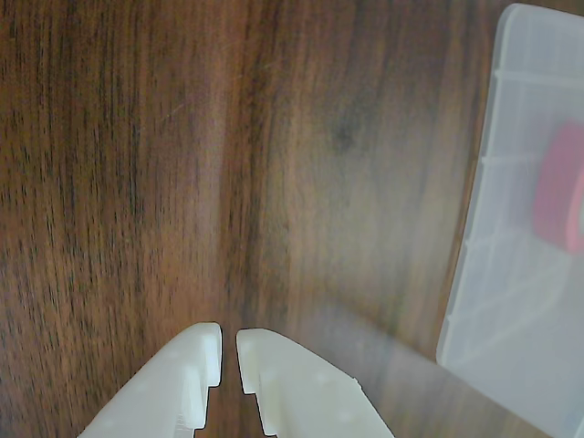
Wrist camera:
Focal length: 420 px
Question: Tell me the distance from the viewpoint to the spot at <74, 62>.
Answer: ~10.5 cm

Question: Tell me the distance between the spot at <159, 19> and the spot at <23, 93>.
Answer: ~4.9 cm

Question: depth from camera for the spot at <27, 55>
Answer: ~9.7 cm

